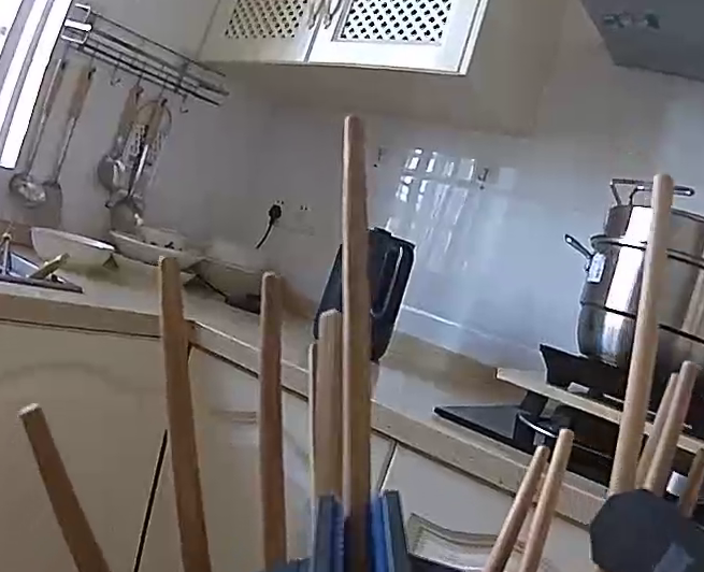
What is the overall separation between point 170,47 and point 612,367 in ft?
3.974

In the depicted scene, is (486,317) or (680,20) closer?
(680,20)

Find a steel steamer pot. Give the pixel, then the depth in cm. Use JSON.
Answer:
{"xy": [689, 286], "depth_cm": 81.7}

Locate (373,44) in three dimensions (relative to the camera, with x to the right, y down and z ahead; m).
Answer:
(0.042, -0.476, 1.246)

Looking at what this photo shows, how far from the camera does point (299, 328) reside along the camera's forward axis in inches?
51.42

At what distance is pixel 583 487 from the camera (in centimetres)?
66.9

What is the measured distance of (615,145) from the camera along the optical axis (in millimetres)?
1258

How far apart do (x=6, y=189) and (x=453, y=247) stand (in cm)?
96.7

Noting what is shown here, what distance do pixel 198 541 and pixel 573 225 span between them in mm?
1278

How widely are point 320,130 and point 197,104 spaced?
1.062ft

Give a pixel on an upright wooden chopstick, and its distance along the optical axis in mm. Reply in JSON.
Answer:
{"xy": [356, 297], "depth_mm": 148}

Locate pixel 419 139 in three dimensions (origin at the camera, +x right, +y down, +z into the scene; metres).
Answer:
(0.158, -0.347, 1.531)

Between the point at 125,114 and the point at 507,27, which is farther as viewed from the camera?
the point at 125,114

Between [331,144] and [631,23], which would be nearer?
[631,23]

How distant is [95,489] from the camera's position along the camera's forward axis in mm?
924

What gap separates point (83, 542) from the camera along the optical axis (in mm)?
119

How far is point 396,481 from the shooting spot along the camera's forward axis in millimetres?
787

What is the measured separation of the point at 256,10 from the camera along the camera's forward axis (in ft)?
4.797

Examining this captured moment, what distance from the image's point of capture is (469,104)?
127.8 cm
